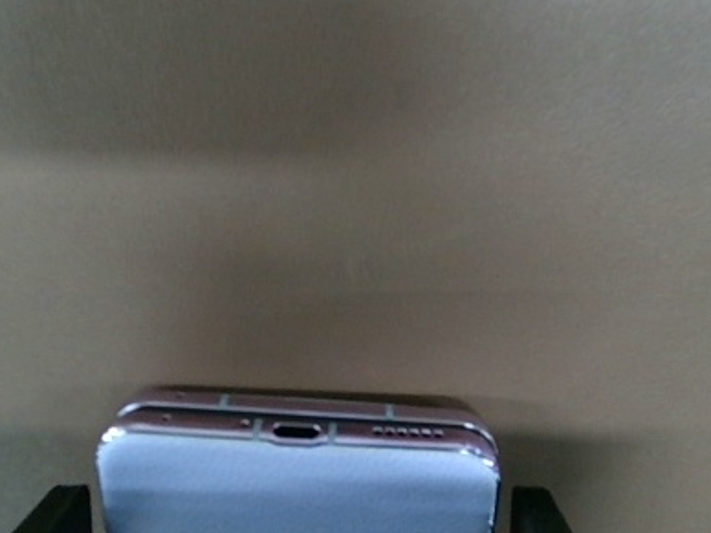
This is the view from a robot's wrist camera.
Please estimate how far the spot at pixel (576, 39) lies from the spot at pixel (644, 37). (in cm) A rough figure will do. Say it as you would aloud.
one centimetre
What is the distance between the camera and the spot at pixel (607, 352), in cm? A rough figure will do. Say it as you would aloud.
thirteen centimetres
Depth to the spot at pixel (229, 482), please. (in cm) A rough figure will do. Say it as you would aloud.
thirteen centimetres
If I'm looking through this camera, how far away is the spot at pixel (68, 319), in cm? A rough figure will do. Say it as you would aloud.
thirteen centimetres
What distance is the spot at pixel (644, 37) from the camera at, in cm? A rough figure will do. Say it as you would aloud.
eleven centimetres
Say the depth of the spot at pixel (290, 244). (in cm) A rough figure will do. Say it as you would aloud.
twelve centimetres
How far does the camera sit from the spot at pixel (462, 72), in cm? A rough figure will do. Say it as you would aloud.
eleven centimetres
